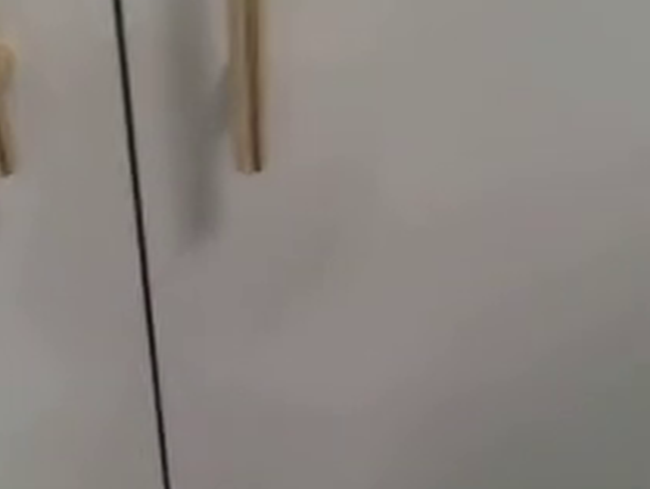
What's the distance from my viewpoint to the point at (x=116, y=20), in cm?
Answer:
Around 31.1 centimetres.
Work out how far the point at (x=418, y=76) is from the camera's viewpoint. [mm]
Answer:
Around 334 millimetres.
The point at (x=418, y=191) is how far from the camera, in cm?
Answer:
Around 36.0 centimetres.
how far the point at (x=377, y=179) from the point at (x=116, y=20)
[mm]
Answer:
Around 103 millimetres.
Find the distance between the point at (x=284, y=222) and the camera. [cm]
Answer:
Around 36.1 centimetres.
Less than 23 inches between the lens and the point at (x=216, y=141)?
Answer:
Yes.
